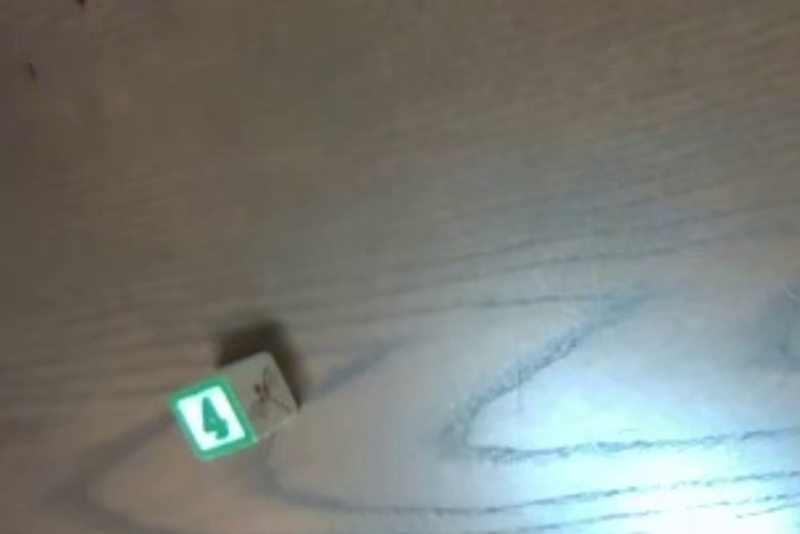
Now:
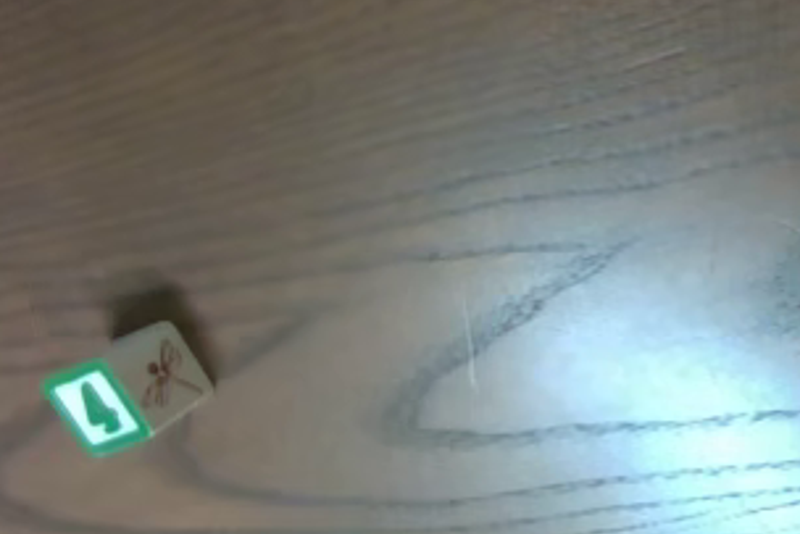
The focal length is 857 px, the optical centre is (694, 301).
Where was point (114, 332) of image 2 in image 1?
[219, 362]
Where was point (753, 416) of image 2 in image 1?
[742, 436]
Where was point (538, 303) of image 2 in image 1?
[574, 342]
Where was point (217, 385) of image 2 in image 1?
[302, 407]
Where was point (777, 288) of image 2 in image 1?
[761, 332]
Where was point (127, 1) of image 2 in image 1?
[272, 102]
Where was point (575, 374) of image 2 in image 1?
[600, 400]
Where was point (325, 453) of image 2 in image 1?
[386, 467]
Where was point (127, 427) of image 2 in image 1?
[235, 434]
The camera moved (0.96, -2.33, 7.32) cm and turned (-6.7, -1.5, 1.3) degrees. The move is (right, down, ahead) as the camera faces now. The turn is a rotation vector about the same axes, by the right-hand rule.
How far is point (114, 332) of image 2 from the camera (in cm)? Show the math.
Match in image 1: (219, 362)
Lens distortion: small
Without the rotation = (219, 362) rotated by (6.7, 1.5, -1.3) degrees = (249, 272)
Parallax in x = 249 - 114 = 135 px
Pixels from centre = 249 - 694 = -445 px
Depth = (focal length * move right - pixels from centre * move ahead) / parallax = (857 * 0.96 - (-445) * 7.32) / 135 = (822.72 - (-3257.4)) / 135 = 4080.12 / 135 = 30.2 cm
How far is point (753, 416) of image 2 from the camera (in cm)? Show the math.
Match in image 1: (742, 436)
Lens distortion: small
Without the rotation = (742, 436) rotated by (6.7, 1.5, -1.3) degrees = (766, 333)
Parallax in y = 333 - 416 = -83 px
Pixels from centre = 333 - 301 = 32 px
Depth = (focal length * move down - pixels from centre * move ahead) / parallax = (857 * (-2.33) - 32 * 7.32) / (-83) = (-1996.81 - 234.24) / (-83) = -2231.05 / (-83) = 26.9 cm
